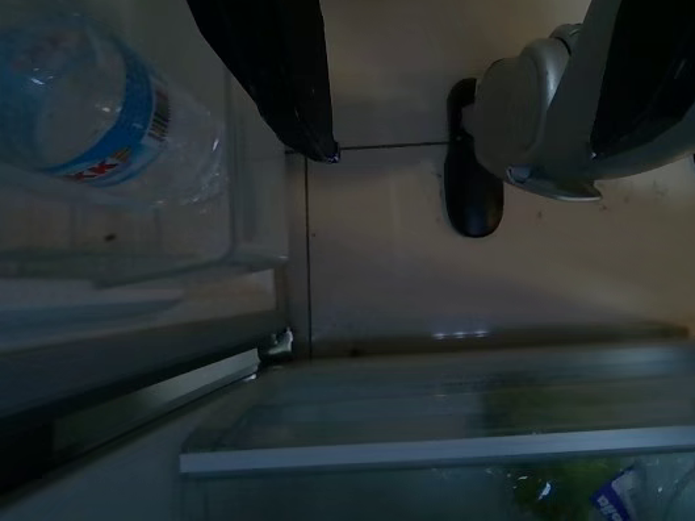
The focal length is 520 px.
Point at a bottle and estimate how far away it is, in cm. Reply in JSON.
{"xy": [92, 119], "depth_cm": 16.8}
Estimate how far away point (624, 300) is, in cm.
61.7
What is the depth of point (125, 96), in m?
0.17
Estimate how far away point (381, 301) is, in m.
0.61
